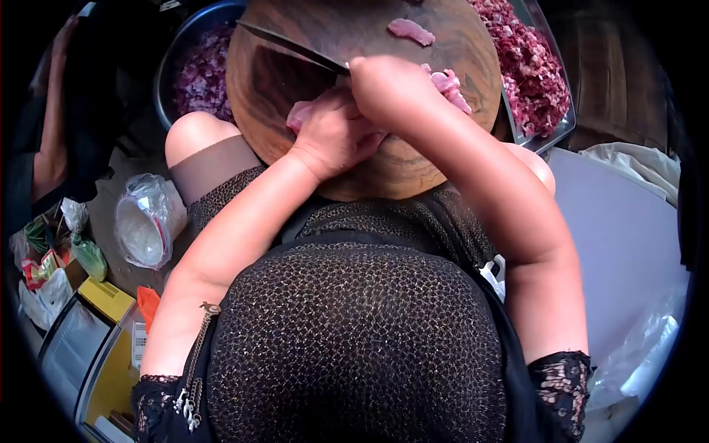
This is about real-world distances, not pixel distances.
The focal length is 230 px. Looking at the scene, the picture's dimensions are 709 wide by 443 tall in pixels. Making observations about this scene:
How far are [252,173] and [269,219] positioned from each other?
10.7cm

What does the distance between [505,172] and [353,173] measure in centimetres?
23.1

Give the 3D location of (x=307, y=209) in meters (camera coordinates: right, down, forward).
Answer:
(-0.069, -0.007, 0.350)

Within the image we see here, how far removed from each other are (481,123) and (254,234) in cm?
39.4

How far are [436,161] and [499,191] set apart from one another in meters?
0.065

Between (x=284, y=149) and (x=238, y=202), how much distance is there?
0.118 metres

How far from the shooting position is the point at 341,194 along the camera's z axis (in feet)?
1.182

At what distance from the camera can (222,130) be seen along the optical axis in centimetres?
26.7

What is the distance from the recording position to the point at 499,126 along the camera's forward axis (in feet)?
1.474

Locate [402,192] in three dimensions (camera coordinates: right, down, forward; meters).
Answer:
(0.084, -0.035, 0.365)

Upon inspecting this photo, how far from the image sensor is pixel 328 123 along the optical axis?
0.258 metres

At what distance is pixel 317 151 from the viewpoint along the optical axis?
0.894ft

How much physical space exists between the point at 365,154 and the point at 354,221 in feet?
0.305

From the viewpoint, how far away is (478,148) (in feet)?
0.569

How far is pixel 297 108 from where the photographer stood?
298mm

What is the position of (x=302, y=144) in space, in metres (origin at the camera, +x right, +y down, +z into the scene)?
(-0.064, -0.090, 0.280)

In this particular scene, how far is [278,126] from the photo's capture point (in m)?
0.309

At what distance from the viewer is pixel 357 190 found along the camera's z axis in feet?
1.176
